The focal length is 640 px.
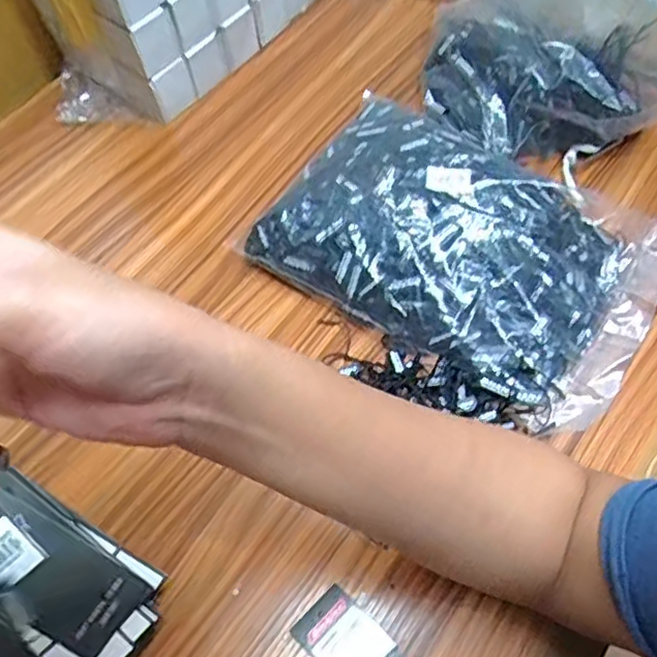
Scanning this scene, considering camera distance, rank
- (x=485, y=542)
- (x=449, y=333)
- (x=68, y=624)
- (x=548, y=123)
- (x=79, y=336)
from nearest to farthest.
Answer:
(x=79, y=336) < (x=485, y=542) < (x=68, y=624) < (x=449, y=333) < (x=548, y=123)

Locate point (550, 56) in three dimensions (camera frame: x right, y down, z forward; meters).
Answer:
(0.169, -0.204, 0.495)

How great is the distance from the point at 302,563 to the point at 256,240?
0.757 ft

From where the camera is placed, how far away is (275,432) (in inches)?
9.55

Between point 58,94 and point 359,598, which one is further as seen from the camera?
point 58,94

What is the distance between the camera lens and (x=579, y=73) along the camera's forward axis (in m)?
0.482

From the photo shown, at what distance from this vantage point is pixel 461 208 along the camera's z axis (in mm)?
448

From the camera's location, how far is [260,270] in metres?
0.492

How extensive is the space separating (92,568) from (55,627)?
35 mm

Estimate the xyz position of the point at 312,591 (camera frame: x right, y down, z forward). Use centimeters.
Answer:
(-0.9, 15.9, 37.8)

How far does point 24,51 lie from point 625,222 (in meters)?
0.523

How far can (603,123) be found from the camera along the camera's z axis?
50.2 centimetres

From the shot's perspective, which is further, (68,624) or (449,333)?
(449,333)

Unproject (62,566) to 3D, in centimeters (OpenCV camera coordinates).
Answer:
(-14.6, 13.3, 36.2)

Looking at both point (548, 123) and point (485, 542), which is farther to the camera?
point (548, 123)

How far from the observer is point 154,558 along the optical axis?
15.49 inches

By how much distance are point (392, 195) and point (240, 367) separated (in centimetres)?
26.2

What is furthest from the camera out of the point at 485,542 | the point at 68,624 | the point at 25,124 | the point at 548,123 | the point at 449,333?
the point at 25,124

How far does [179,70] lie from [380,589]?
43.5 cm

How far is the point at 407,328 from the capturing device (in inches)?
17.68

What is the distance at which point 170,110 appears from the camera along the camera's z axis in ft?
1.870

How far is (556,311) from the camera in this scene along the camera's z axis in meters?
0.435

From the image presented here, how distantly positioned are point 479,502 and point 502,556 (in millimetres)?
35
